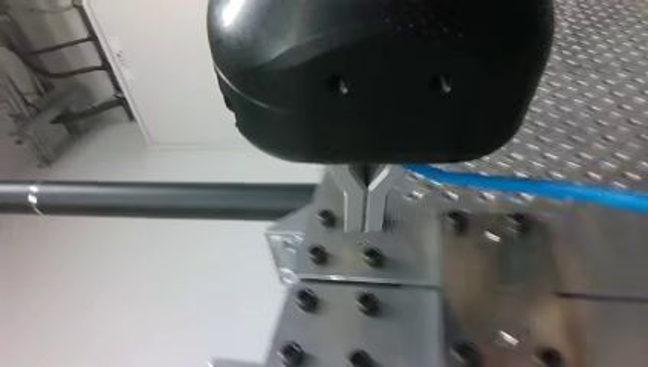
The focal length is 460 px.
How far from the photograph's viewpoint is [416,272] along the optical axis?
231 mm

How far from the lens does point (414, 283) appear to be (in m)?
0.23

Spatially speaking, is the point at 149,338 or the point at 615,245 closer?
the point at 615,245

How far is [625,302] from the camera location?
0.662 feet

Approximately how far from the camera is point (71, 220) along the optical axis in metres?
1.49

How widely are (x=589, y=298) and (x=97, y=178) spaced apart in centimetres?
174.4

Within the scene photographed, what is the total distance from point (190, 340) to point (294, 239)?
2.941 feet

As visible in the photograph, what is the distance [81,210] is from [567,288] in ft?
1.18

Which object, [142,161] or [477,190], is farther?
[142,161]

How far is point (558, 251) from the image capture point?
0.753 feet

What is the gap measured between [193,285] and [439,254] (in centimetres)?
107.1

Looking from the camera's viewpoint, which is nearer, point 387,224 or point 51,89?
point 387,224

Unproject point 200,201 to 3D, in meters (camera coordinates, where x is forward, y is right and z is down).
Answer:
(0.360, -0.099, 0.002)

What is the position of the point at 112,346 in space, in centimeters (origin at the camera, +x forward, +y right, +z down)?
(110.1, -51.2, 35.0)

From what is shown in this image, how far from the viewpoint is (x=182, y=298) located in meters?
1.18

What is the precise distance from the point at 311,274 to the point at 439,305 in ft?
0.22

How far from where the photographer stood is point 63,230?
1.46 metres

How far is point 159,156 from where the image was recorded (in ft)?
5.66

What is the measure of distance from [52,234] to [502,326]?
1567 millimetres

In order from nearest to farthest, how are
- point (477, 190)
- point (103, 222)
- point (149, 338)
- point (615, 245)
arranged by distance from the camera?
point (615, 245)
point (477, 190)
point (149, 338)
point (103, 222)

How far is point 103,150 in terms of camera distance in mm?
1823

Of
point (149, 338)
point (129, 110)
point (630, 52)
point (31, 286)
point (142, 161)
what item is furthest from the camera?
point (129, 110)

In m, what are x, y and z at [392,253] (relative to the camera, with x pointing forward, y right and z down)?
(0.244, 0.033, 0.029)
